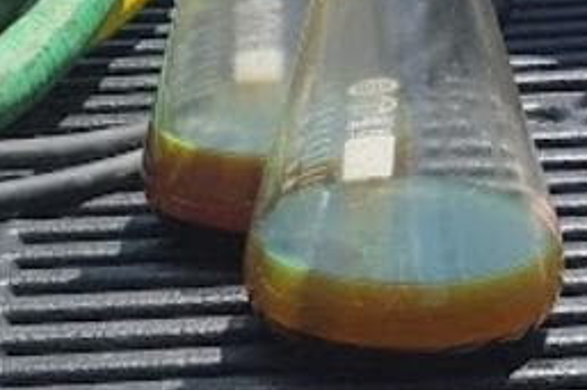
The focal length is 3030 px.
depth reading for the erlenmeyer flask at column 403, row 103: 1184 millimeters
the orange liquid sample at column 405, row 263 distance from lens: 1165 millimeters
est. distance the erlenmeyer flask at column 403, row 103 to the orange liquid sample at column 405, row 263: 63 millimeters
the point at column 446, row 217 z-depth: 1176 millimeters
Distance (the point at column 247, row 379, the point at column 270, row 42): 162 millimeters
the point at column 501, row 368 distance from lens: 1171 millimeters
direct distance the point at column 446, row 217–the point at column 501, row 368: 62 millimeters
